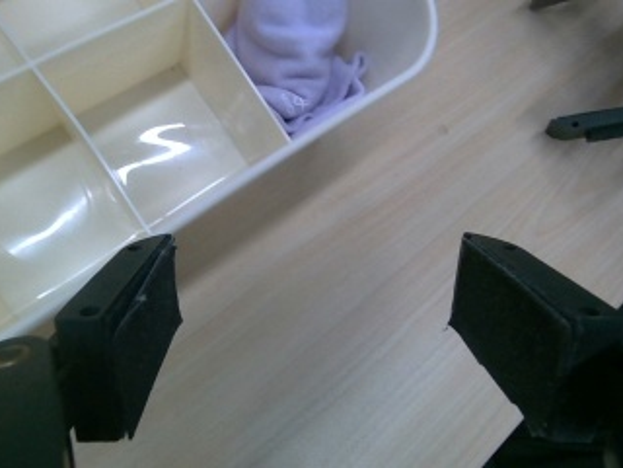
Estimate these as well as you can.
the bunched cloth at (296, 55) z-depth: 16.1 centimetres
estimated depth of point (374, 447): 20.3 centimetres
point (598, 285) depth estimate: 26.8 centimetres
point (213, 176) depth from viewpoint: 18.5 centimetres
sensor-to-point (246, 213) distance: 19.1 centimetres
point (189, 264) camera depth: 17.9 centimetres
